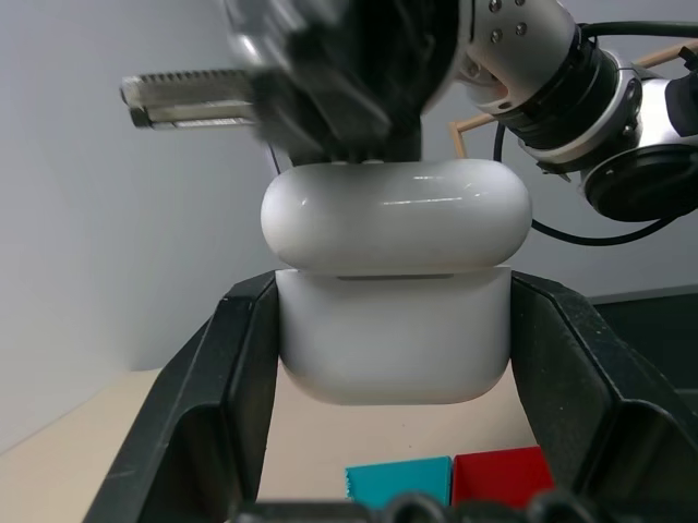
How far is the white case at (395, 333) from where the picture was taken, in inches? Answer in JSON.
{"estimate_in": 3.3}

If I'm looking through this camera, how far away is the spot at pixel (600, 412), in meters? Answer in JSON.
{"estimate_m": 0.060}

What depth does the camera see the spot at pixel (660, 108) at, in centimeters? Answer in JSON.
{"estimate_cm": 22.9}

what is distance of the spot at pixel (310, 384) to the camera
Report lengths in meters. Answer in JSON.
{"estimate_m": 0.088}

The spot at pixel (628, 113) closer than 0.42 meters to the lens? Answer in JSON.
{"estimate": true}

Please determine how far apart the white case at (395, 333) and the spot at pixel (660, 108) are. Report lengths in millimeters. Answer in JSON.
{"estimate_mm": 236}

